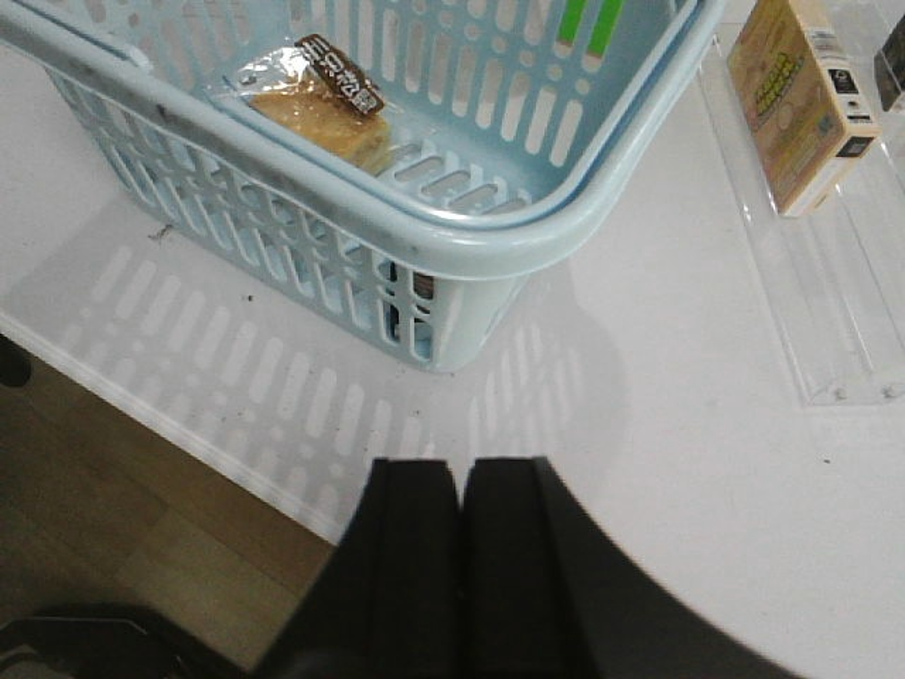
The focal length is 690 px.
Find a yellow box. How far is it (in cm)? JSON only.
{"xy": [805, 95], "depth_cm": 45.6}
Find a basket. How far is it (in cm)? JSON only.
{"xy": [467, 234], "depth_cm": 23.7}
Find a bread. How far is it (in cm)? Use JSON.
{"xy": [321, 106], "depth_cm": 43.0}
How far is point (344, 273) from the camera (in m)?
0.34
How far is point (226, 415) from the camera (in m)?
0.39
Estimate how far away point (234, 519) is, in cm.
111.0
